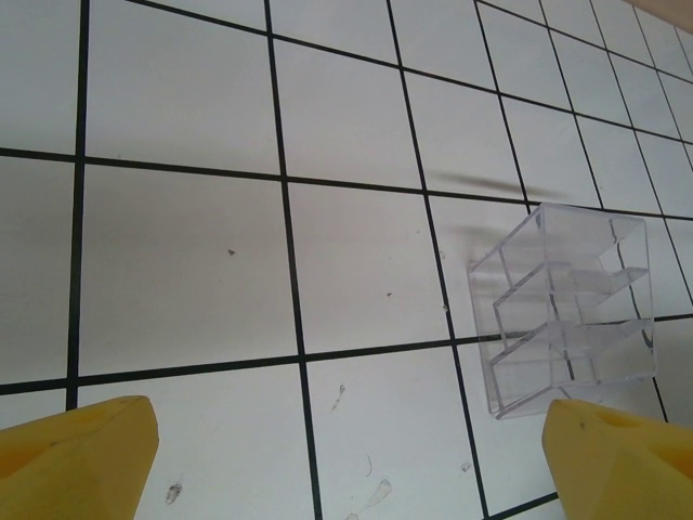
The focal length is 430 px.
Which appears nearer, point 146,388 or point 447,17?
point 146,388

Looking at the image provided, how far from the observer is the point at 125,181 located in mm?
203

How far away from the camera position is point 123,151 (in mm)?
207

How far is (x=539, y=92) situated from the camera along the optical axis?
0.39 m

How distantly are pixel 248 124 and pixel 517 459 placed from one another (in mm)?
256

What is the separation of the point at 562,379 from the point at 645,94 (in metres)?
0.39

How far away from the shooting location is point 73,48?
8.25 inches

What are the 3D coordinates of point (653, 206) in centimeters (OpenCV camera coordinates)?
(30.9, -5.6, 42.3)

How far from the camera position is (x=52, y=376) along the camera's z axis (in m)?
0.17

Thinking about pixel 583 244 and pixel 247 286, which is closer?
pixel 247 286

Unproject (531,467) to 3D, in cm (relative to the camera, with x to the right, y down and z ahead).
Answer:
(11.5, 12.7, 26.2)

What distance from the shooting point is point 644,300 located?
0.37 m

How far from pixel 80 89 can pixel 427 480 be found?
26.6 centimetres

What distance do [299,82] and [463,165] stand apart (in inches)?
5.18

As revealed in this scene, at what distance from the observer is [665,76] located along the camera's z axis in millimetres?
529

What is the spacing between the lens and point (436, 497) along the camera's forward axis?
0.23m

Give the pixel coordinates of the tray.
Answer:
(562, 314)

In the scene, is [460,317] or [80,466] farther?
[460,317]
